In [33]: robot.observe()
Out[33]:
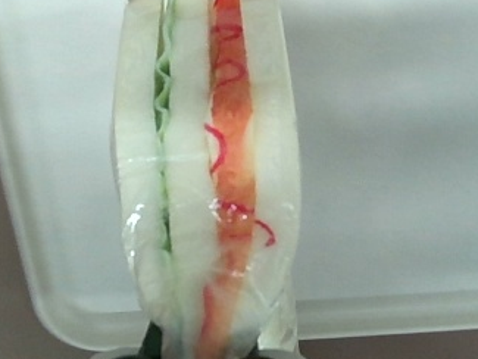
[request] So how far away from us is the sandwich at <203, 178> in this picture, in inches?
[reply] 5.6
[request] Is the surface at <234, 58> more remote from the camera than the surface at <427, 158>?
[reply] No.
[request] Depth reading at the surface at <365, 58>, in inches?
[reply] 10.7
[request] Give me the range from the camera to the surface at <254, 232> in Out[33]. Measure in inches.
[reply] 5.4
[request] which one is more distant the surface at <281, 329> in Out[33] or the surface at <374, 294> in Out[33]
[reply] surface at <374, 294> in Out[33]
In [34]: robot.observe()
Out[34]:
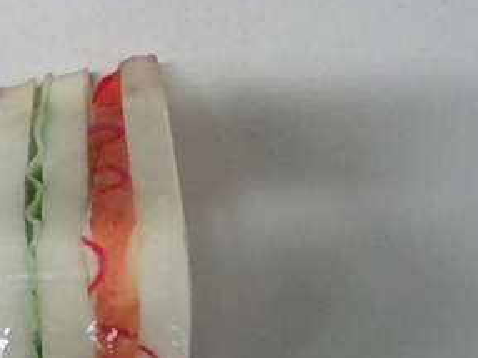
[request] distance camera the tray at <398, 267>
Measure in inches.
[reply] 8.9
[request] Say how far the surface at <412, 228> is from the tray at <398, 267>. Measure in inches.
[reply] 0.5
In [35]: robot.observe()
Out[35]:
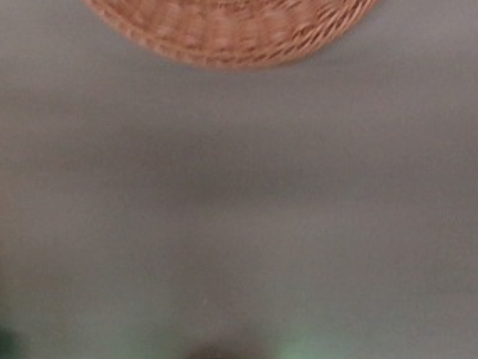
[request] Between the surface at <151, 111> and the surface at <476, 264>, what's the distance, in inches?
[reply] 13.9
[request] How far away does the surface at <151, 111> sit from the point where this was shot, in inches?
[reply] 23.7
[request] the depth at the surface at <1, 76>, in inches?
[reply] 23.7
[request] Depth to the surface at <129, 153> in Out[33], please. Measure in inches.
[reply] 5.7
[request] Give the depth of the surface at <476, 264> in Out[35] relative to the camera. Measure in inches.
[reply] 25.2
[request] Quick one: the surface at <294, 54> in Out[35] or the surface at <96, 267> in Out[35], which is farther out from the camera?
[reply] surface at <96, 267> in Out[35]
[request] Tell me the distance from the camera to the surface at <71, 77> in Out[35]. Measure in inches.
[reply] 23.5
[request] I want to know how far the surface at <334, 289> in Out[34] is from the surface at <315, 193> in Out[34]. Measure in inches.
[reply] 1.4
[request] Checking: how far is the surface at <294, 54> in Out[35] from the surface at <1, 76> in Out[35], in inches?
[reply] 10.9
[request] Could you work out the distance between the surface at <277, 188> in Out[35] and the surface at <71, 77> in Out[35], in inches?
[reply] 8.5
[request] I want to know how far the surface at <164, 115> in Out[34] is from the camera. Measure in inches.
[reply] 6.8
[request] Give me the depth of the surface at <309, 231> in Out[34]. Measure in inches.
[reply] 8.6
